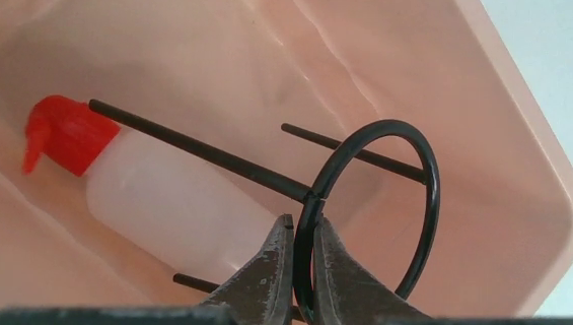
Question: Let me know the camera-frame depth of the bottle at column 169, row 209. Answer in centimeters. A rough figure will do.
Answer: Approximately 23 cm.

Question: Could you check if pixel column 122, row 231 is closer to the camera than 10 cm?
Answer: No.

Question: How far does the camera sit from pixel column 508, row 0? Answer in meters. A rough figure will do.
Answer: Approximately 0.37 m.

